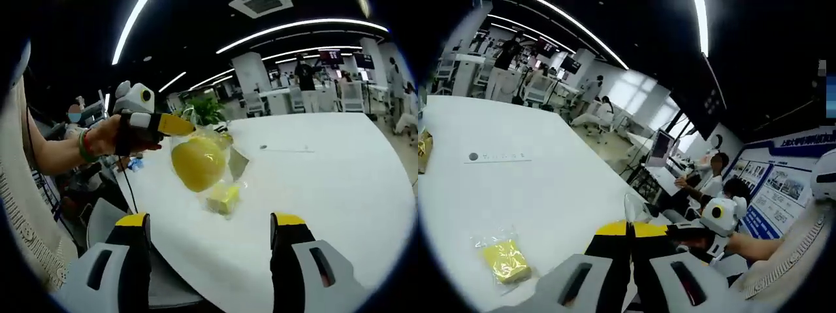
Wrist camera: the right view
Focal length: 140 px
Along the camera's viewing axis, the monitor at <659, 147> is 0.90 meters out.
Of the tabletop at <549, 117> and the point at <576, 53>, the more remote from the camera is the point at <576, 53>.
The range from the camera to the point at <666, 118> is 4.75 meters.
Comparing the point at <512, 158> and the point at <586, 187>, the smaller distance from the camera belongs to the point at <512, 158>.
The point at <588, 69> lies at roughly 5.63 meters from the camera.
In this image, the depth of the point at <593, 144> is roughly 3.10 meters.
